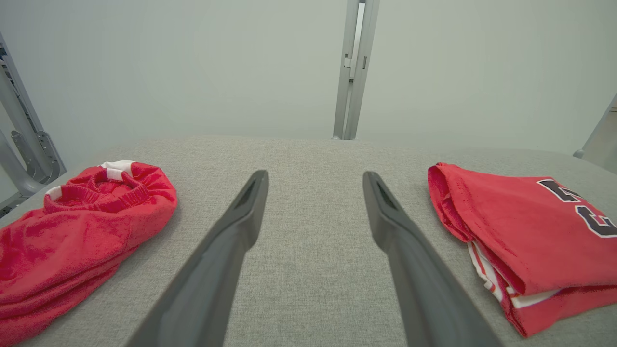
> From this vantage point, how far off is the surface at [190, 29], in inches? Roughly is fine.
25 in
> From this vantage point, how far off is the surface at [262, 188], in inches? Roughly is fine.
4 in
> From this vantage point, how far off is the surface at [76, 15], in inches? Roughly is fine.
24 in
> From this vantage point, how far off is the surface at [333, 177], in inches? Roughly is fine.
14 in
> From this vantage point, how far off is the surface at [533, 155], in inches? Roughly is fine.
19 in
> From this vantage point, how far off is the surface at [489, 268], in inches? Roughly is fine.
9 in
